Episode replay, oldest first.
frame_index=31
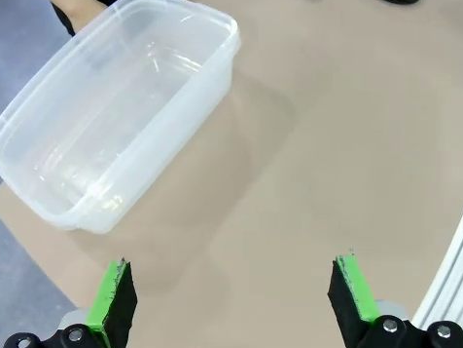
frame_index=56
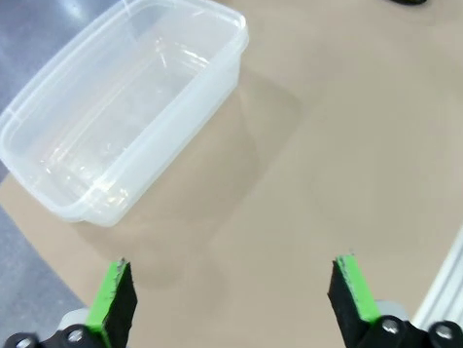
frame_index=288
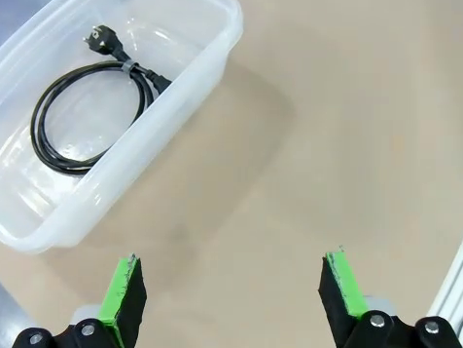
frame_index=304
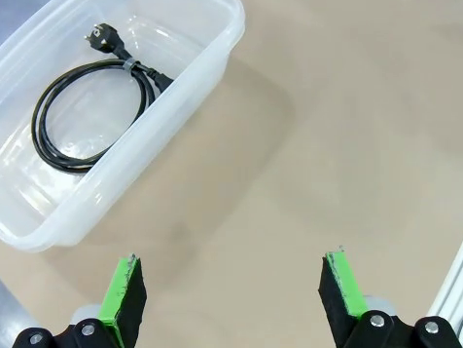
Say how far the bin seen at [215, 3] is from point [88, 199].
Around 24.3 centimetres
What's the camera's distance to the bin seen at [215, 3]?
Around 35.7 centimetres
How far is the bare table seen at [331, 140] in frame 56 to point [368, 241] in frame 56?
Around 14.6 centimetres
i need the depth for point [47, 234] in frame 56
Around 44.8 centimetres
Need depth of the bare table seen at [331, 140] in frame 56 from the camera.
Around 46.7 centimetres
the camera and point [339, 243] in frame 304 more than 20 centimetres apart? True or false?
True
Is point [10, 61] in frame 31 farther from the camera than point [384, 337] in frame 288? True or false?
True
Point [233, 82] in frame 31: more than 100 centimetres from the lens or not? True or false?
False
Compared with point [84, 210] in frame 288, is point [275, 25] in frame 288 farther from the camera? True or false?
True
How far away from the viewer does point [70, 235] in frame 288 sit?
Around 32.8 centimetres
